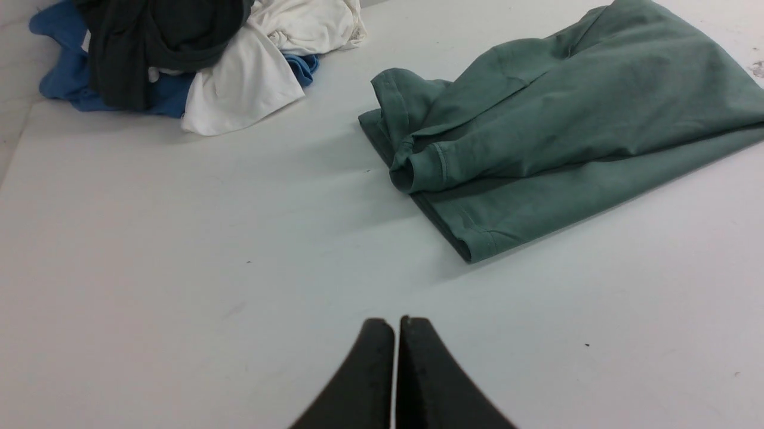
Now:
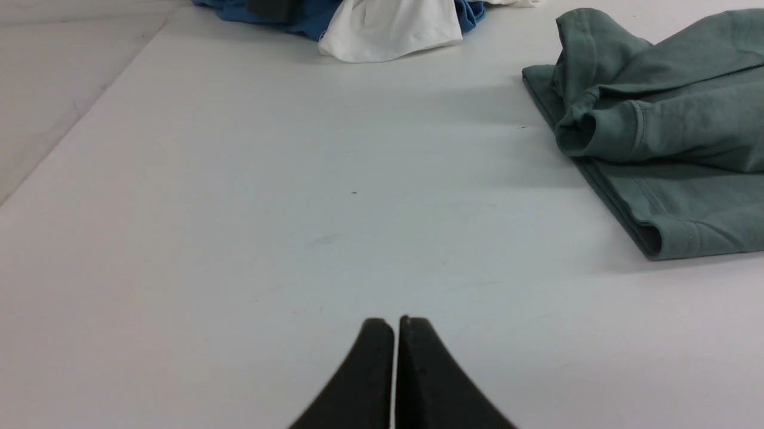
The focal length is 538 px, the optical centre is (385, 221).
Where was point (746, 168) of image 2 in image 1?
[523, 174]
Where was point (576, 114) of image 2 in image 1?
[400, 160]
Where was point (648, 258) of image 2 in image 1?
[467, 263]
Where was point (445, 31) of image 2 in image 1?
[288, 92]
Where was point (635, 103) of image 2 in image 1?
[437, 147]
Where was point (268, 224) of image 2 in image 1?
[185, 308]
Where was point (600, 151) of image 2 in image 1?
[422, 187]
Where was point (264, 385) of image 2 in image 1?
out of view
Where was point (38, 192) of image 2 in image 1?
out of view
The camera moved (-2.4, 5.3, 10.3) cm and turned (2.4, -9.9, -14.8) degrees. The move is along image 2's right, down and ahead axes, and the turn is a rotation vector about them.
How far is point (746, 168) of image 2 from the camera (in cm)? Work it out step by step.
Same point in image 1: (523, 174)
Lens distortion: small
Without the rotation = (523, 174) rotated by (-2.4, 9.9, 14.8) degrees = (632, 246)
Parallax in x = 632 - 746 = -114 px
Pixels from centre = 632 - 385 = 247 px
Depth = (focal length * move right - pixels from centre * move ahead) / parallax = (538 * (-2.4) - 247 * 10.3) / (-114) = (-1291.2 - 2544.1) / (-114) = -3835.3 / (-114) = 33.6 cm
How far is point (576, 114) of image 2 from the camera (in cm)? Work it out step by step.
Same point in image 1: (400, 160)
Lens distortion: small
Without the rotation = (400, 160) rotated by (-2.4, 9.9, 14.8) degrees = (506, 200)
Parallax in y = 200 - 114 = 86 px
Pixels from centre = 200 - 221 = -21 px
Depth = (focal length * move down - pixels from centre * move ahead) / parallax = (538 * 5.3 - (-21) * 10.3) / 86 = (2851.4 - (-216.3)) / 86 = 3067.7 / 86 = 35.7 cm
